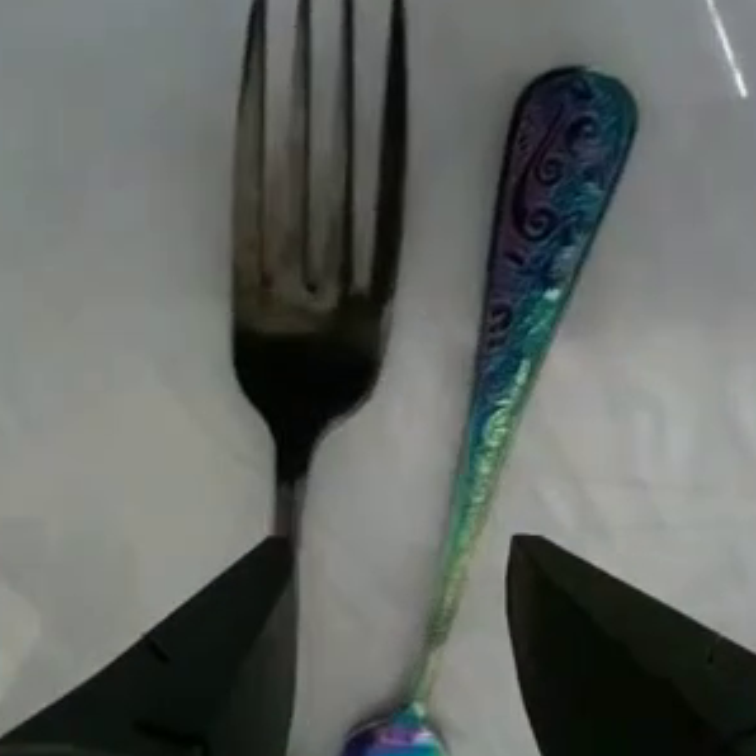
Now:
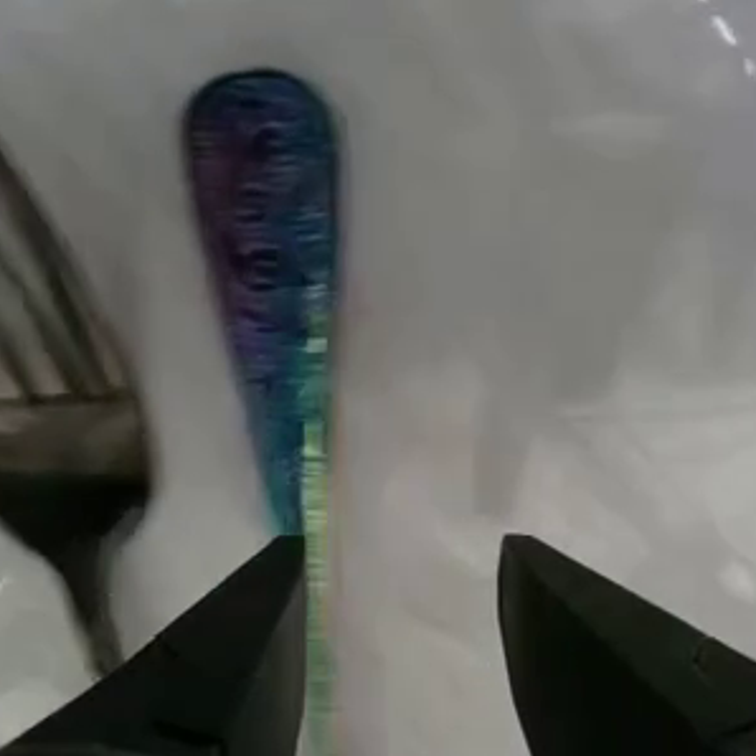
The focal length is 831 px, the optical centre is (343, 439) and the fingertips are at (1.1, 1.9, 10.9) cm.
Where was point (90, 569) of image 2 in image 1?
[305, 446]
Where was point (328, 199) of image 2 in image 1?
[611, 180]
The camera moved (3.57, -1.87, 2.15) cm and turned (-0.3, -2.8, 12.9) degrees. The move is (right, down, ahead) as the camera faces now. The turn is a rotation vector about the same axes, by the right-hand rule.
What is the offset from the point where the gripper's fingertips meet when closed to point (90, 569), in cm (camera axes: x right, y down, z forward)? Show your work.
In image 1: (305, 446)
Lens distortion: small
Without the rotation = (305, 446) rotated by (0.3, 2.8, -12.9) degrees = (347, 445)
Disparity in x = 347 - 90 = 257 px
Pixels from centre = 347 - 343 = 4 px
Depth = (focal length · move right - pixels from centre · move ahead) / disparity = (831 · 3.57 - 4 · 2.15) / 257 = (2966.67 - 8.6) / 257 = 2958.07 / 257 = 11.5 cm
Right of the camera = (x - centre x) · depth / focal length = (90 - 343) · 11.5 / 831 = -3.5 cm
Down from the camera = (y - centre y) · depth / focal length = (569 - 439) · 11.5 / 831 = 1.8 cm
Offset = (right, down, depth) - fingertips = (-3.5, 1.8, 11.5) - (1.1, 1.9, 10.9) = (-4.6, -0.1, 0.6) cm
Between the fingers? maybe
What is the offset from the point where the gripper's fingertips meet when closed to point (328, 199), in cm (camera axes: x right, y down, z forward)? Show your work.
In image 1: (611, 180)
Lens distortion: small
Without the rotation = (611, 180) rotated by (0.3, 2.8, -12.9) degrees = (590, 112)
Disparity in x = 590 - 328 = 262 px
Pixels from centre = 590 - 343 = 247 px
Depth = (focal length · move right - pixels from centre · move ahead) / disparity = (831 · 3.57 - 247 · 2.15) / 262 = (2966.67 - 531.05) / 262 = 2435.62 / 262 = 9.3 cm
Right of the camera = (x - centre x) · depth / focal length = (328 - 343) · 9.3 / 831 = -0.2 cm
Down from the camera = (y - centre y) · depth / focal length = (199 - 439) · 9.3 / 831 = -2.7 cm
Offset = (right, down, depth) - fingertips = (-0.2, -2.7, 9.3) - (1.1, 1.9, 10.9) = (-1.3, -4.6, -1.6) cm
Between the fingers? no
